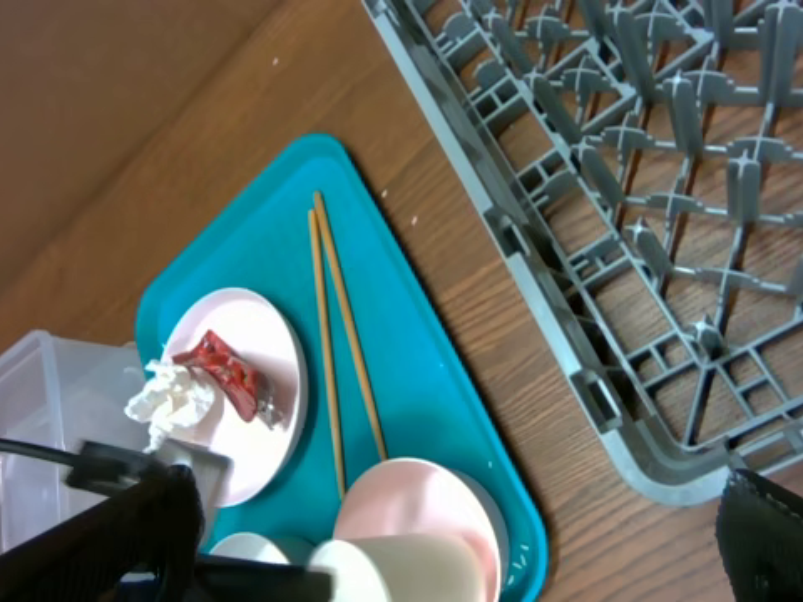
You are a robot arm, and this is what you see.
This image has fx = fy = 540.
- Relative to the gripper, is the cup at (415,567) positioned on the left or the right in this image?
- Left.
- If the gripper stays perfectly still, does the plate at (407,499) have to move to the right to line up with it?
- Yep.
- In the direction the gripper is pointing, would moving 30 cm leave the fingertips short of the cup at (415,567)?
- Nope.
